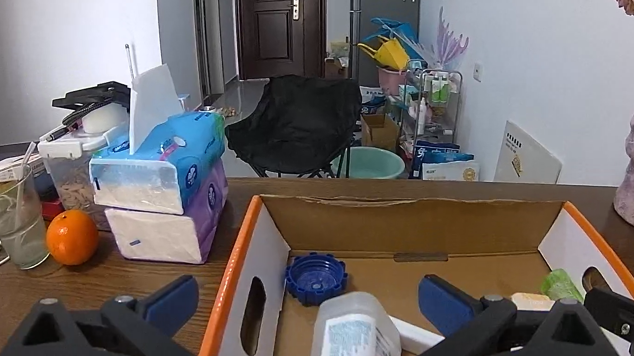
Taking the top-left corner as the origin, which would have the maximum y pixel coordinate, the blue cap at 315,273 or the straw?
The blue cap.
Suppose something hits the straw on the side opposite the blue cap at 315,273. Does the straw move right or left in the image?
Right.
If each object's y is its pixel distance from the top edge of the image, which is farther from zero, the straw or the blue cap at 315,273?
The blue cap.
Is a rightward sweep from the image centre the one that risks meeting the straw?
No.
